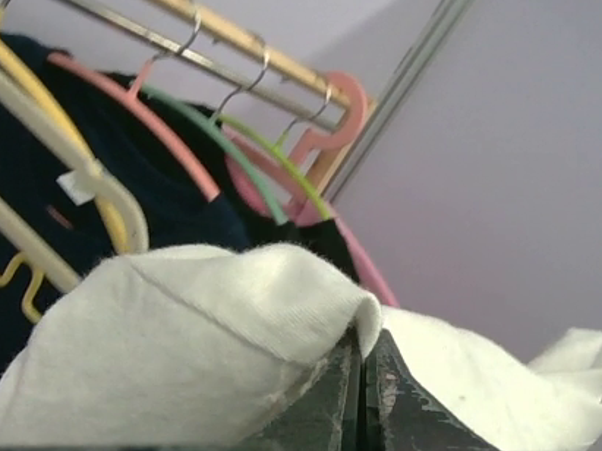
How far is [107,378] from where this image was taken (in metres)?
0.156

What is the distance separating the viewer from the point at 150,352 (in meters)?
0.156

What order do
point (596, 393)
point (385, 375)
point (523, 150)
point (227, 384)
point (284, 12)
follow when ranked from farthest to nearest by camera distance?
point (523, 150), point (284, 12), point (596, 393), point (227, 384), point (385, 375)

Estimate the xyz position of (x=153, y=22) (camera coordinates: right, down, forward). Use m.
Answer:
(-0.100, -0.138, 0.417)

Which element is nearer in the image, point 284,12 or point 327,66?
point 284,12

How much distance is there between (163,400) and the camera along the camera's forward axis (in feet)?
0.503

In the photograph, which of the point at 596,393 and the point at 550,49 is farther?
the point at 550,49

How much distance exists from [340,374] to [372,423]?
23 millimetres

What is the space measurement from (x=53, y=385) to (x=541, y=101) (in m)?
0.795

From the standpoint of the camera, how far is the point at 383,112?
0.931 meters

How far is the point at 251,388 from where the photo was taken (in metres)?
0.149

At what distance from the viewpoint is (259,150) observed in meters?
0.583

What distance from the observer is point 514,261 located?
799 mm

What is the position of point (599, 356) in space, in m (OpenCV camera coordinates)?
(0.153, 0.067, 0.272)

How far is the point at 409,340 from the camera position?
0.176 m

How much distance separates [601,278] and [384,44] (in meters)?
0.471

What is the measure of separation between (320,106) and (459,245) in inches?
15.83

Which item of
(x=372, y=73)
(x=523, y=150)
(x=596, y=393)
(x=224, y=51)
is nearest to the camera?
(x=596, y=393)

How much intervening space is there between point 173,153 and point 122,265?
0.257 metres

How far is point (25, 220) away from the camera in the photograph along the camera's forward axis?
446 mm

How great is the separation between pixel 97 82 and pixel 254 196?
0.182m

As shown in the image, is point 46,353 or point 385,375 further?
point 46,353

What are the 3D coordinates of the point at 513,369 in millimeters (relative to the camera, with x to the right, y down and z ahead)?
(83, 56, 212)
